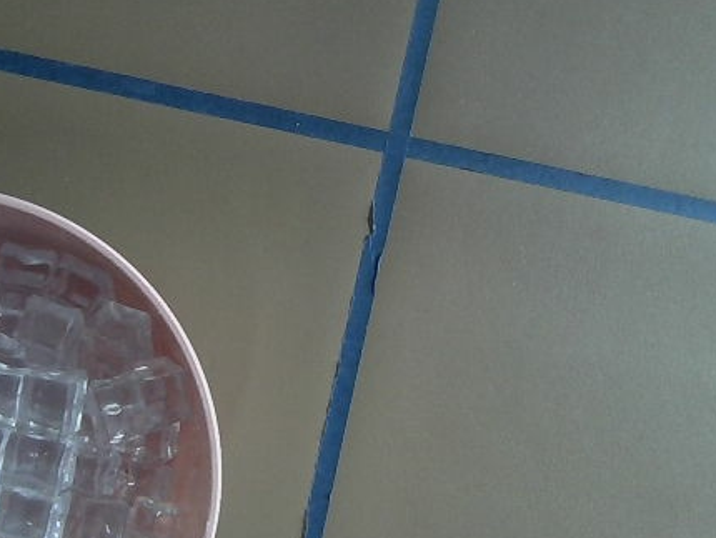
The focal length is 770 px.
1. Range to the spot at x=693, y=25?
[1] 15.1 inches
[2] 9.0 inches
[1]
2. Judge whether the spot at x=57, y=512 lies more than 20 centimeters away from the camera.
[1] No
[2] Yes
[2]
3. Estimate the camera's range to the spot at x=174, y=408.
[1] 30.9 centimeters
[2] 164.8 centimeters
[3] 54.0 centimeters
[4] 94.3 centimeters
[1]
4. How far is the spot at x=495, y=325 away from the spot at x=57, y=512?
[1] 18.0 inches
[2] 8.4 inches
[2]
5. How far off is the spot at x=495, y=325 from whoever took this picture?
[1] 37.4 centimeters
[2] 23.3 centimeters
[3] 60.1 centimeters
[1]
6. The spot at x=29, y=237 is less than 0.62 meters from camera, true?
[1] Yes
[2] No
[1]
